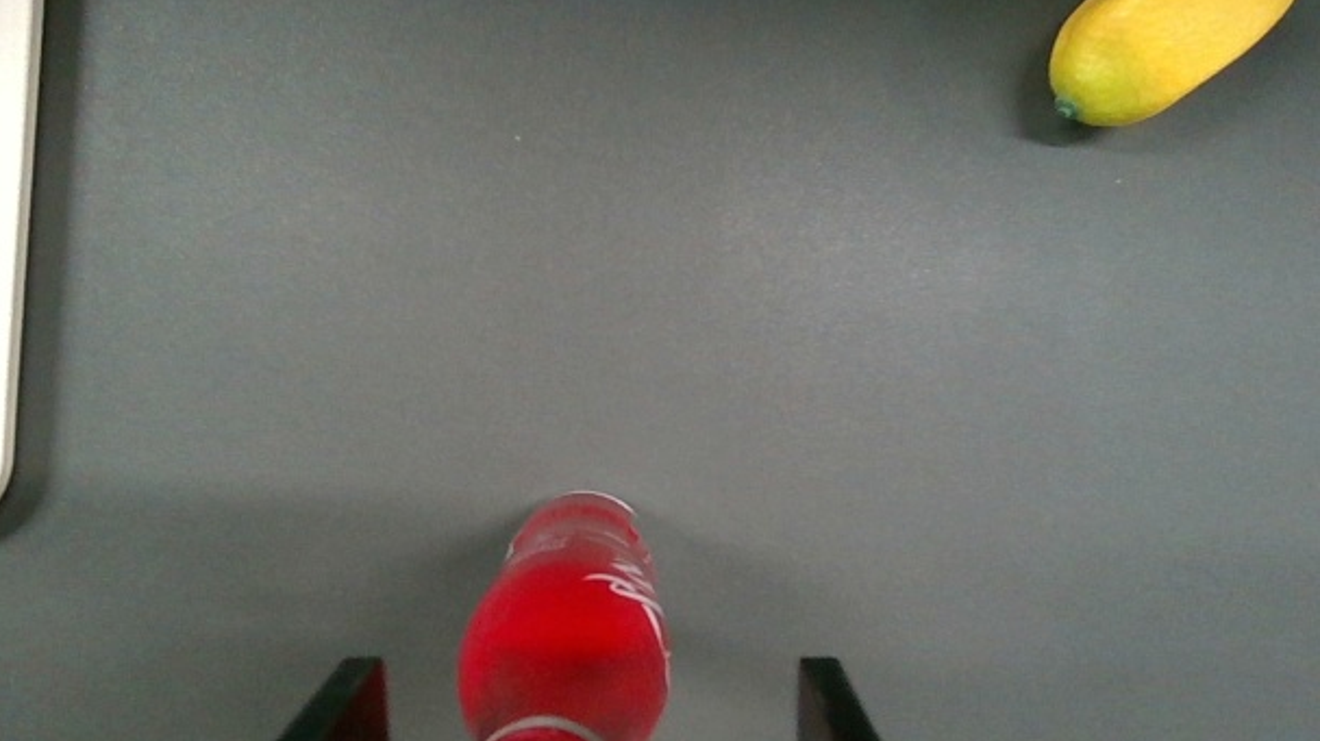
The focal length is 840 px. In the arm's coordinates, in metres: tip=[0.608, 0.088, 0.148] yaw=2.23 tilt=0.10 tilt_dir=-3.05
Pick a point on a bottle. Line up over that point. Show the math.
Bottle: at (564, 650)
Spot straight below the gripper: (583, 644)
Gap right in the picture ≈ -0.004 m
Gap up in the picture ≈ -0.002 m
Picture right, in the arm's axes = (cos(yaw), sin(yaw)) = (cos(2.23), sin(2.23)) = (-0.612, 0.790)
Picture up, in the arm's axes = (-sin(yaw), cos(yaw)) = (-0.790, -0.612)
Move = gap right × picture right + gap up × picture up = -0.004 × (-0.612, 0.790) + (-0.002) × (-0.790, -0.612) = (0.004, -0.002) m
Goal = tip + move = (0.608, 0.088) + (0.004, -0.002) = (0.612, 0.086) m
Distance to move = √(0.004² + (-0.002)²) = 0.004 m
Lined up to begin with (within 0.02 m)? 0.004 < 0.02, so yes
